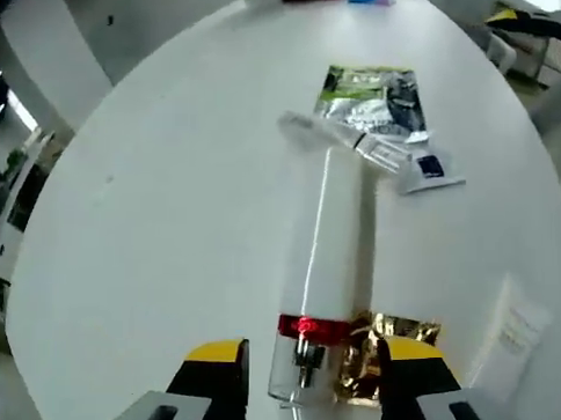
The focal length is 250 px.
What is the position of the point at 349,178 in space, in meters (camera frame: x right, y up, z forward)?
(0.055, 0.026, 0.190)

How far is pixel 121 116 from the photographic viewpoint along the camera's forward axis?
0.466 metres

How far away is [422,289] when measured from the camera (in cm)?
13.9

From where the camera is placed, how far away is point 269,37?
451mm

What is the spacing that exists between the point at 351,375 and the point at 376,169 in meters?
0.162

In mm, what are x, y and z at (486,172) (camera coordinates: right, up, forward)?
(186, 41, 166)

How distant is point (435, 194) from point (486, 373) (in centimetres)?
14.5

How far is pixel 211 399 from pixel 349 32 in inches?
21.50

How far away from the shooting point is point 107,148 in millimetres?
393

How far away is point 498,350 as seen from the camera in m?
0.096

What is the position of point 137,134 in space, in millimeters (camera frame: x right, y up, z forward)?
(-253, 137, 366)

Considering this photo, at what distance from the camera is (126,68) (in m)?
1.932

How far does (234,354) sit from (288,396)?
50 millimetres

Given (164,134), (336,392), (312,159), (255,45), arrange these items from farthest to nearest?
(255,45) > (164,134) > (312,159) > (336,392)

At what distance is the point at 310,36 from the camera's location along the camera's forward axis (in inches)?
15.83

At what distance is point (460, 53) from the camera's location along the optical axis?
283mm

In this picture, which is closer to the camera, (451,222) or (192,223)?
(451,222)

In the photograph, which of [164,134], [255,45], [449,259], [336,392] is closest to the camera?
[336,392]

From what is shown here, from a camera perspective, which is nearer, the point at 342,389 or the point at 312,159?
the point at 342,389

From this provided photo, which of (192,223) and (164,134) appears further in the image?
(164,134)

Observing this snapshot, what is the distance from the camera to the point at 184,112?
1.126 feet

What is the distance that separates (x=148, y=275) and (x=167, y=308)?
42 millimetres

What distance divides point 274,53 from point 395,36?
9.19 inches
